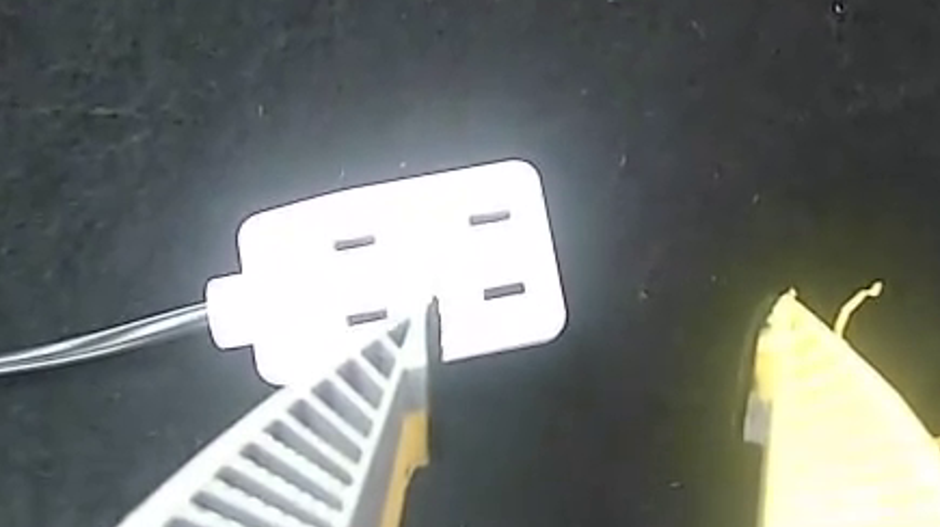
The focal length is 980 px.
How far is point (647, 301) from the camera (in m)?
0.183
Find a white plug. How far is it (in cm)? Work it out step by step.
Position in the image: (333, 264)
Edges: (209, 309), (553, 247)
Apparent size = sqrt((553 - 209)^2 + (309 - 247)^2) = 350 px
Actual size ≈ 6.0 cm
Distance from the camera = focal length * actual size / apparent size = 980 * 6.0 / 350 = 16.8 cm
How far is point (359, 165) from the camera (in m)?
0.183
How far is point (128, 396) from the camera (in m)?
0.169
